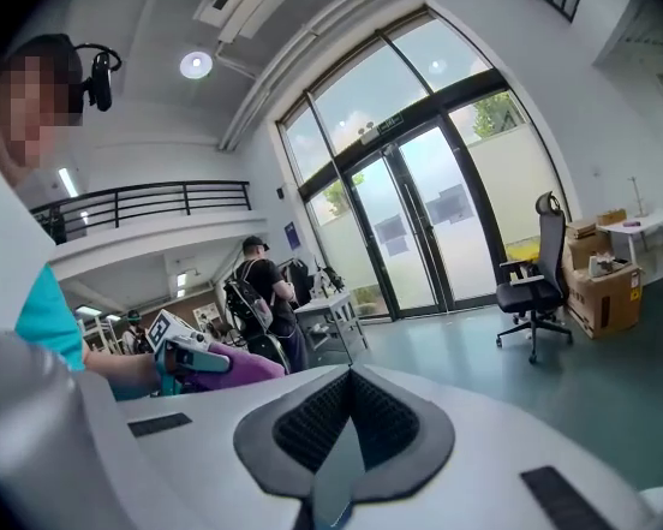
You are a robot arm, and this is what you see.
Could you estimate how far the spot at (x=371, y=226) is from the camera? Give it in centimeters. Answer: The depth is 266.8 cm.
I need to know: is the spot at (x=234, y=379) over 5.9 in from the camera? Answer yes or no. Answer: Yes
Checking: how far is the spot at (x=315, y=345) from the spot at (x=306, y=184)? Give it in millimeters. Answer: Straight line: 2725 mm.
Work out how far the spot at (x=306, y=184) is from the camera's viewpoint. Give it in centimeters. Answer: Maybe 320.2 cm.
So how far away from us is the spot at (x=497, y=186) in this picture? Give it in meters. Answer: 1.515 m.
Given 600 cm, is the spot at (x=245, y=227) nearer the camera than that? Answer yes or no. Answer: Yes
